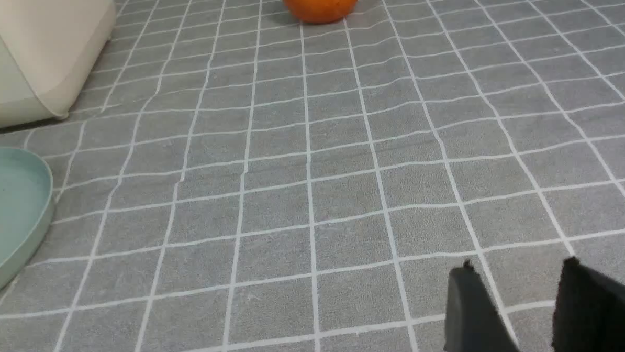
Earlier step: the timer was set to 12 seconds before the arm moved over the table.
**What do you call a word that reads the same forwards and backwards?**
A palindrome

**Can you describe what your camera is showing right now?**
I see a grey cloth with a white grid, with part of a pale green round item and a cream-coloured object at the left, an orange object at the top, and dark gripper fingers at the lower right.

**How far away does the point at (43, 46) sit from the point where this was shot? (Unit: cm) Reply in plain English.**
Looks like 40.5 cm.

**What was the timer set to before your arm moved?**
The timer was set to 12 seconds.

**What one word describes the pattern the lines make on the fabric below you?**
Grid

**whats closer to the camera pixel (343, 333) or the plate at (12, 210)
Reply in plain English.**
Looks like pixel (343, 333).

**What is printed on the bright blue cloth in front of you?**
The cloth is grey, with white lines.

